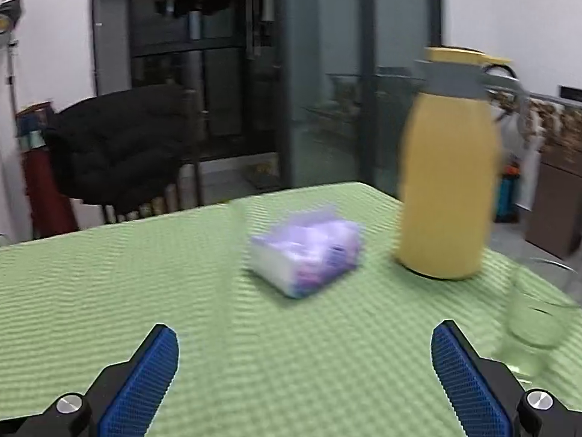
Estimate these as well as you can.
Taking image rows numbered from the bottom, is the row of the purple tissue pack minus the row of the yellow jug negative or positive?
Negative
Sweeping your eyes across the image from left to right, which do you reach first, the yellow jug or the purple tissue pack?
The purple tissue pack
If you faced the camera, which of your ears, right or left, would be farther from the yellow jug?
Right
